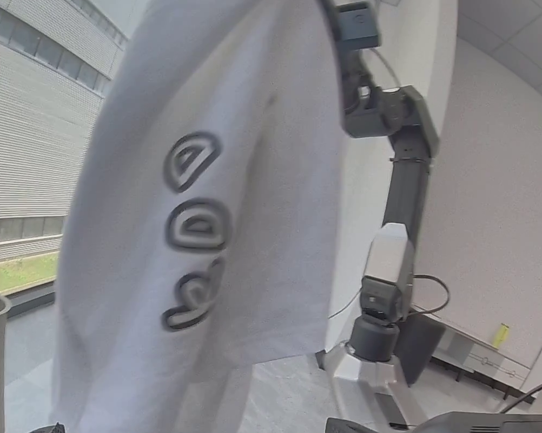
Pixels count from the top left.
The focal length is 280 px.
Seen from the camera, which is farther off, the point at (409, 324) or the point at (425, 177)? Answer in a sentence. From the camera's viewpoint, the farther of the point at (409, 324) and the point at (425, 177) is the point at (409, 324).
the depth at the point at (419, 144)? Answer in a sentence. The point at (419, 144) sits 18.9 inches from the camera.
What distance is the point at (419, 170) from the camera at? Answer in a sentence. The camera's distance to the point at (419, 170) comes out to 18.9 inches.
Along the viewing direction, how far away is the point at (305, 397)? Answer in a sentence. In camera coordinates, the point at (305, 397) has a depth of 41.9 inches.
